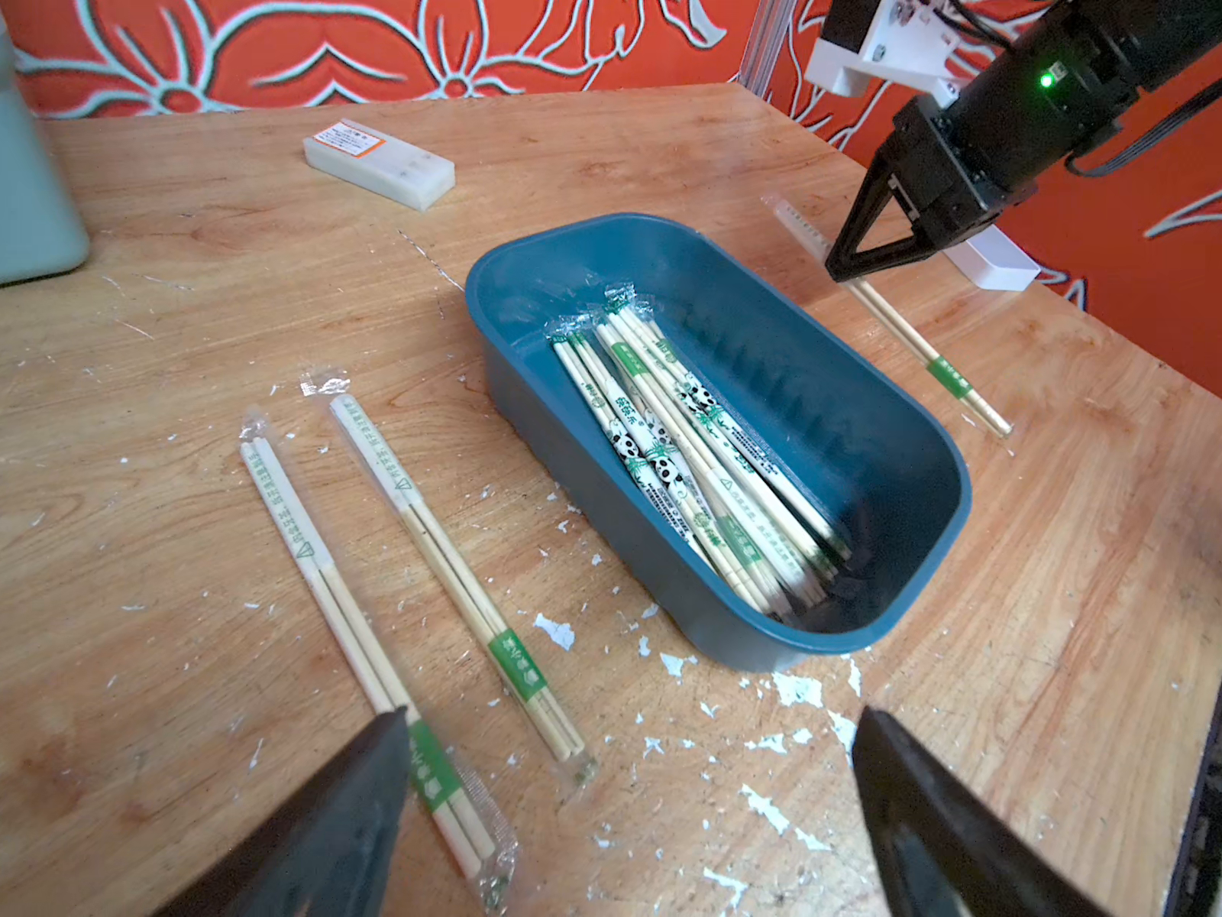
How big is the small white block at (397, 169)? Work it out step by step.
Real size ≈ 10.2 cm
Opposite edges: (314, 136), (447, 190)
Size in pixels = √((447 - 314)² + (190 - 136)²) = 144 px
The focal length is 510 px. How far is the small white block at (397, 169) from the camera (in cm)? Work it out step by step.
Distance = focal length · real size / size in pixels = 510 · 10.2 / 144 = 36.1 cm
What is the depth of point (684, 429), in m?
0.298
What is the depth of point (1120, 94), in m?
0.229
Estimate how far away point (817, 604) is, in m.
0.247
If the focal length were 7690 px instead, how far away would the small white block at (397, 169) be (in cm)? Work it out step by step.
Distance = focal length · real size / size in pixels = 7690 · 10.2 / 144 = 544.7 cm
